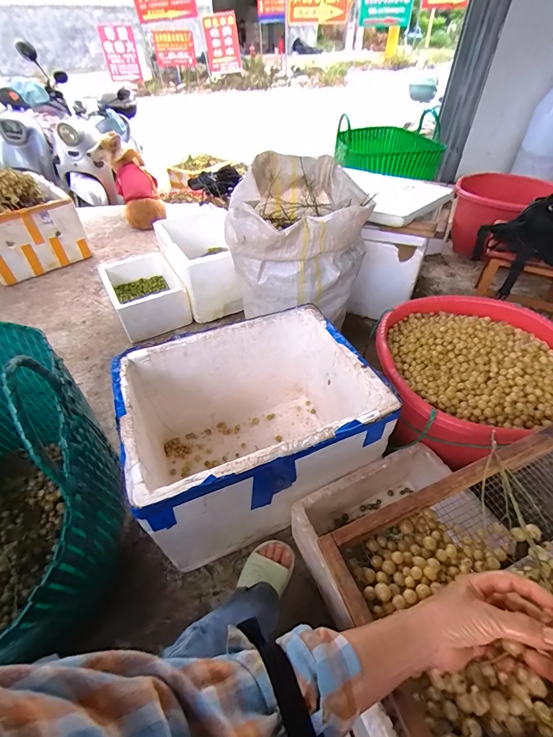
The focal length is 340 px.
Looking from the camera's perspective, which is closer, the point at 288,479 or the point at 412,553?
the point at 412,553

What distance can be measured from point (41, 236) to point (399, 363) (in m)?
1.673

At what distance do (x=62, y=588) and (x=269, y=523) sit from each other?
38.8 centimetres

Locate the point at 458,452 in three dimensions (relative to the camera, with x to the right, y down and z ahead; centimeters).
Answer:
(39.4, 18.2, 73.6)

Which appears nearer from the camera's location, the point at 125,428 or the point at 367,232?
the point at 125,428

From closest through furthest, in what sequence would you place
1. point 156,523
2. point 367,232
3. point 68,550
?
point 68,550
point 156,523
point 367,232

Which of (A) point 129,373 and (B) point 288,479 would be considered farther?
(A) point 129,373

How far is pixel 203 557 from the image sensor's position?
713 millimetres

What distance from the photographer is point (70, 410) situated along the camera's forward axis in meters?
0.605

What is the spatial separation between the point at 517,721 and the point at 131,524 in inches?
30.35

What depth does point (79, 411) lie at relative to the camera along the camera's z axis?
64.9 cm

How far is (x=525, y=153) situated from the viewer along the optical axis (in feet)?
6.586

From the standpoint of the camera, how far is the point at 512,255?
3.767 ft

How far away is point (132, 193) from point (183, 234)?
2.626 feet

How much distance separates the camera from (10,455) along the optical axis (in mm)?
902

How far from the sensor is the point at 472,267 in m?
1.640

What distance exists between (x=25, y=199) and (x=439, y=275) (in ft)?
6.457

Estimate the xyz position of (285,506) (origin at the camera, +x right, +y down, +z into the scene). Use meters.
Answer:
(0.019, 0.285, 0.701)

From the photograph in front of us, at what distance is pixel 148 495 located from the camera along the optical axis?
1.699ft

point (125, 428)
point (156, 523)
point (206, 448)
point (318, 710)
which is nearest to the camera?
point (318, 710)

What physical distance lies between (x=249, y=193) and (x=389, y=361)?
0.566m

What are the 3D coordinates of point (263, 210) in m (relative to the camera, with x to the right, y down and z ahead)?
(-0.042, -0.494, 1.060)

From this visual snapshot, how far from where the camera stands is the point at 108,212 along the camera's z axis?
7.002 feet
